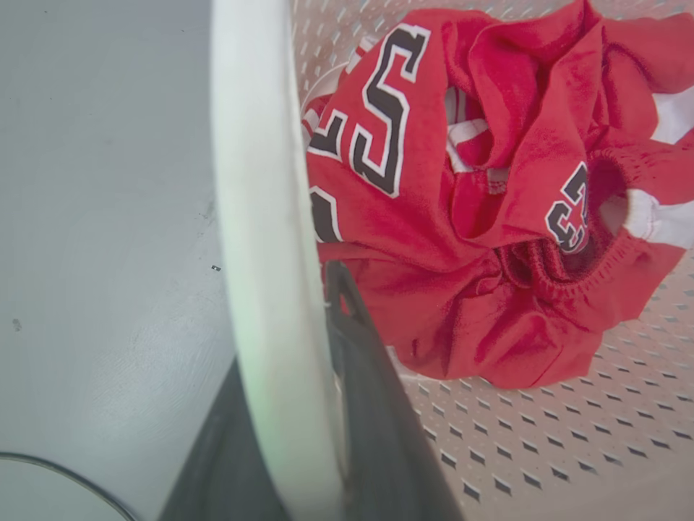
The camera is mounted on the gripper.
**Question:** Give the depth of point (54,323) relative to the camera.
**Answer:** 37.6 cm from the camera.

**Question:** Give the depth of point (35,413) relative to the camera.
**Answer:** That's 37.9 cm.

**Question:** What distance separates point (123,90) from the camera?
**Answer:** About 38.0 cm from the camera.

**Question:** Depth of point (186,318) from the viewer?
**Answer:** The camera is 40.1 cm from point (186,318).

**Question:** please estimate depth for point (133,37)
**Answer:** About 37.8 cm from the camera.

**Question:** Measure how far point (54,323) and point (72,359) are from each other.
**Answer:** The distance is about 4.6 cm.

**Question:** how far away is point (72,359) from the camera in this shot
**Answer:** It's 38.2 cm away.

**Question:** Would you say point (196,113) lies more than 90 cm from where the camera is?
**Answer:** no

